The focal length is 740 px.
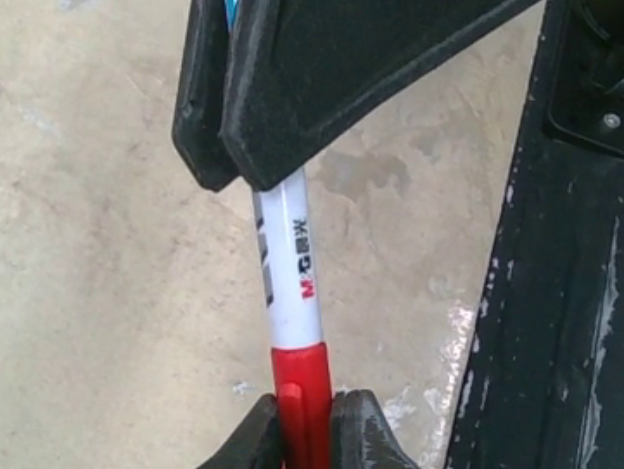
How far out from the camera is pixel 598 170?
0.40m

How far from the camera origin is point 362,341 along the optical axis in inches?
13.46

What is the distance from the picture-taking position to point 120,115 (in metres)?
0.37

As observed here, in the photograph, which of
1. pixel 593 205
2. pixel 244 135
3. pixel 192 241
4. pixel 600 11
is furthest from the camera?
pixel 600 11

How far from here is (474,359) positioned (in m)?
0.34

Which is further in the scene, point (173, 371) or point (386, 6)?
point (173, 371)

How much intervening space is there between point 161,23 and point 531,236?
0.22 m

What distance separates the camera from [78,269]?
0.34m

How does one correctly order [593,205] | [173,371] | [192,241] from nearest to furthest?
[173,371] < [192,241] < [593,205]

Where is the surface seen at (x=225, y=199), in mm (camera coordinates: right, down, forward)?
(-41, -16, 361)

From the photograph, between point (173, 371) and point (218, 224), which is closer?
point (173, 371)

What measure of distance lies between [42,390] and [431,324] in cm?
17.4

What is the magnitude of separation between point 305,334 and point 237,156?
35 mm

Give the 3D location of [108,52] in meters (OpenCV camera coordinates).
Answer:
(-0.102, -0.091, 0.387)

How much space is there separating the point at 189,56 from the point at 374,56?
3.2 cm

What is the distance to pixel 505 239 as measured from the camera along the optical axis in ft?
1.24

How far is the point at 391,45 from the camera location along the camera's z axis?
0.438 feet

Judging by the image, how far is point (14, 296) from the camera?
0.33 metres

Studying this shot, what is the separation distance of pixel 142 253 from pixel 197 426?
0.08 metres

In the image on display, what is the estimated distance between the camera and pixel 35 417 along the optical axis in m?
0.30

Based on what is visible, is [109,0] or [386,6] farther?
[109,0]

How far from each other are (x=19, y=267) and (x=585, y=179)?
0.29 m

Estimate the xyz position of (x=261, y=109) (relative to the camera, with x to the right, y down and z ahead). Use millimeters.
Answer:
(-8, -19, 119)
